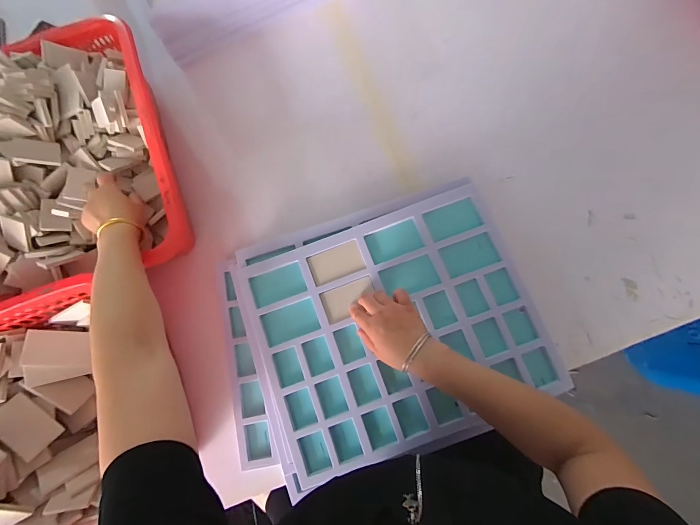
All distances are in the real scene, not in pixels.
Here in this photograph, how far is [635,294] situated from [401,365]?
0.433 metres

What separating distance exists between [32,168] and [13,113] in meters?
0.082

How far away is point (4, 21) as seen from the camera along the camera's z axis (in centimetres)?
71.4

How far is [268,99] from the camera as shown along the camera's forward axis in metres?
0.664

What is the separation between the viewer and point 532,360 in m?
0.491

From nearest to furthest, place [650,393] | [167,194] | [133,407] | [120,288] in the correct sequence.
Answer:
[133,407] → [120,288] → [167,194] → [650,393]

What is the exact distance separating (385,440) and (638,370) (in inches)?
41.46

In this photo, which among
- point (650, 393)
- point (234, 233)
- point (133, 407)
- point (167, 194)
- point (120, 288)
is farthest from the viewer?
point (650, 393)

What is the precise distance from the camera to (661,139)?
0.738m

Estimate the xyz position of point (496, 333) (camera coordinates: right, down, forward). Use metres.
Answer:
(0.224, 0.109, 0.496)

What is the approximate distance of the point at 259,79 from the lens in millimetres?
653

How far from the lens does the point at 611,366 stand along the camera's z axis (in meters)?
1.131

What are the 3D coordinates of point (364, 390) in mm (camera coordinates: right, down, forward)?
(23, 197, 500)

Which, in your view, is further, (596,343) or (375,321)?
(596,343)

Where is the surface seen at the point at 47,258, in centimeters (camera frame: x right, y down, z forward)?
(-48.6, -0.7, 52.1)

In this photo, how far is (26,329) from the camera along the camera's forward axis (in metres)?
0.493

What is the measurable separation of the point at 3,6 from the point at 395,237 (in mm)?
1002

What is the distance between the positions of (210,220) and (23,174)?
28.1cm

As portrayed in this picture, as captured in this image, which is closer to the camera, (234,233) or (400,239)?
(400,239)

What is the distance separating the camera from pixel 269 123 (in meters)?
0.670

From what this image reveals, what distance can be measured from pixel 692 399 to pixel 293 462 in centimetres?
117.8

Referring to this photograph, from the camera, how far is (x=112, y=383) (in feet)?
1.022

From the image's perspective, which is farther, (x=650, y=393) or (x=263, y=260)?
(x=650, y=393)
